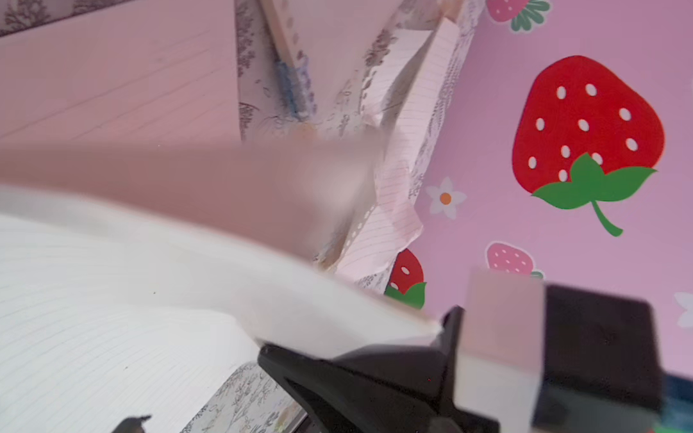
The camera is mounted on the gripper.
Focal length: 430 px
[request] Depth order question: does the spot at pixel 92,82 come after the spot at pixel 426,300 going away from the camera?
[reply] No
[request] Of the spot at pixel 479,112 and the spot at pixel 148,34, which has the smaller depth?
[reply] The spot at pixel 148,34 is closer.
[request] depth of the spot at pixel 624,156
In mm, please.
[reply] Depth: 572 millimeters.
